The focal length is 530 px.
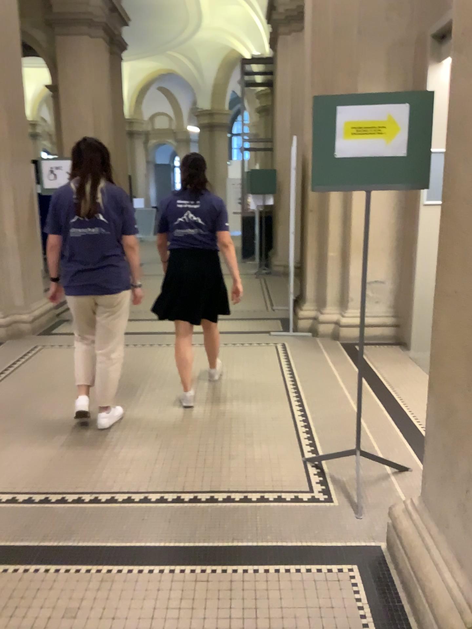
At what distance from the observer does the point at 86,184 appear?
2.96m

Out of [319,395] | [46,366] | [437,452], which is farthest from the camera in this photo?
[46,366]

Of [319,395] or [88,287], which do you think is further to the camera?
[319,395]

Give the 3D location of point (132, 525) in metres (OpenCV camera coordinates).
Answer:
(-0.44, 0.94, 2.29)

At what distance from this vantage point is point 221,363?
4480mm

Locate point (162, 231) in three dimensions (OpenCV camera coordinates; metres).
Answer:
(-0.48, -0.51, 3.52)

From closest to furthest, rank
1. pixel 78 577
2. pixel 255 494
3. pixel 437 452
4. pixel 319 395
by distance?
pixel 437 452 < pixel 78 577 < pixel 255 494 < pixel 319 395

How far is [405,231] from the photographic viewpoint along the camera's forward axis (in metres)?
4.78

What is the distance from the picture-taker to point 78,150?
9.64 feet

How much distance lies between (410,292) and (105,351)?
2.92m

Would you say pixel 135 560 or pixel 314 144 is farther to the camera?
pixel 314 144

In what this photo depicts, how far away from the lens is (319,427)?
3223 millimetres

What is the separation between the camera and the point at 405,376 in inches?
164

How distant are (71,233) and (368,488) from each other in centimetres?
205

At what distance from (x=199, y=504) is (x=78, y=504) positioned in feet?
1.85

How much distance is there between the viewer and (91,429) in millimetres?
3242

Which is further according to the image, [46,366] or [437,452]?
[46,366]

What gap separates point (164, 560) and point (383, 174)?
71.9 inches

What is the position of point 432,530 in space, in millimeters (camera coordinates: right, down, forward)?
(675, 762, 1805)

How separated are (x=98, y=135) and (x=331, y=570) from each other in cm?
272

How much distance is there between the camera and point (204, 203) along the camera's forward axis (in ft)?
11.3

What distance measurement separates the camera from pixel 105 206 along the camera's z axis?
9.88 ft

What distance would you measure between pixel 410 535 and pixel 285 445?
3.81 feet
